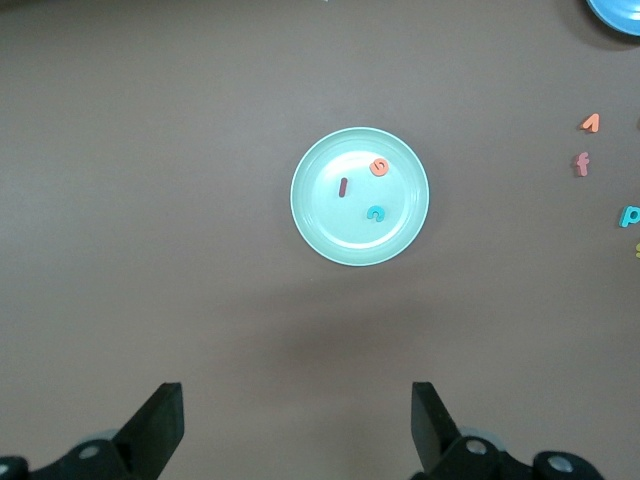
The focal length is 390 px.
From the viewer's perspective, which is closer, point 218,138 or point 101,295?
point 218,138

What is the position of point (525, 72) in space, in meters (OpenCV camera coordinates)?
(0.288, -0.245, 0.546)

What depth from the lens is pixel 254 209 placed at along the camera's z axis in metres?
0.583

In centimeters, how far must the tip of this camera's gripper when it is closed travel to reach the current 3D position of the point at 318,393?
48.8

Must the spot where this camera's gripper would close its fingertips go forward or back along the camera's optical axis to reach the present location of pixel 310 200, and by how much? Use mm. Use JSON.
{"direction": "forward", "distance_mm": 405}

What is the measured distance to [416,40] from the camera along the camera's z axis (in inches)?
21.43

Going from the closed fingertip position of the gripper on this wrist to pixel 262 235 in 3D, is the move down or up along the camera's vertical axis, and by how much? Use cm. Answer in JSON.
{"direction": "up", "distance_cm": 7.6}

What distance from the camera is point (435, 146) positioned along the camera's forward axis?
56.4cm

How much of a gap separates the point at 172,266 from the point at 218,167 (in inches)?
6.65

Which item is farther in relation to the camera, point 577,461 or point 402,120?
point 402,120

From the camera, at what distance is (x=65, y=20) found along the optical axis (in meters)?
0.553

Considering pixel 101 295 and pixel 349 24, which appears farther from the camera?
pixel 101 295

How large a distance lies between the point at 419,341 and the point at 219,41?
536 millimetres

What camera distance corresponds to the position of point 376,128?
0.562 metres

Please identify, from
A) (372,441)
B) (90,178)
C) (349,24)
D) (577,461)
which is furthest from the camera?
(372,441)

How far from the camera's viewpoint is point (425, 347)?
1.982 ft

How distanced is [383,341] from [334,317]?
0.281 feet

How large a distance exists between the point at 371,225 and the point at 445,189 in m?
0.121

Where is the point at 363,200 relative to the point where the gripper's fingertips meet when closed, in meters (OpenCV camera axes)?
(0.070, -0.127, 0.407)

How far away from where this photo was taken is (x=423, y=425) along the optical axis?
13.2 centimetres

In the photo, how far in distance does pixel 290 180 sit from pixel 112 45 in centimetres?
32.2

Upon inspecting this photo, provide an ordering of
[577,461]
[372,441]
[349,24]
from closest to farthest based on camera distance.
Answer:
[577,461] → [349,24] → [372,441]

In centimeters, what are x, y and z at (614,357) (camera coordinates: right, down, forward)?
(45.4, 17.6, 59.9)

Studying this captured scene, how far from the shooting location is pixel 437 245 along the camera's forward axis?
22.96 inches

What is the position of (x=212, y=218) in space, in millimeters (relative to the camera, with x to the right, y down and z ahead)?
(-167, -39, 586)

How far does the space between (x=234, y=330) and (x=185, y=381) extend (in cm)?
12.0

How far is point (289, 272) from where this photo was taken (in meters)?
0.594
